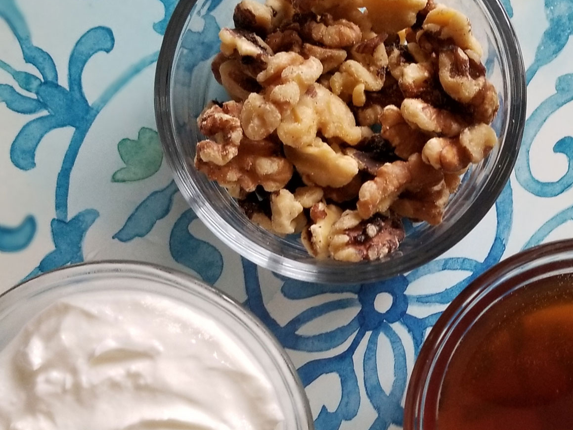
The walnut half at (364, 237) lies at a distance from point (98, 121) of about 9.4 cm.
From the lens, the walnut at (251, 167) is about 31.3 cm away.
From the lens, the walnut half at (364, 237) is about 31.3 cm away.
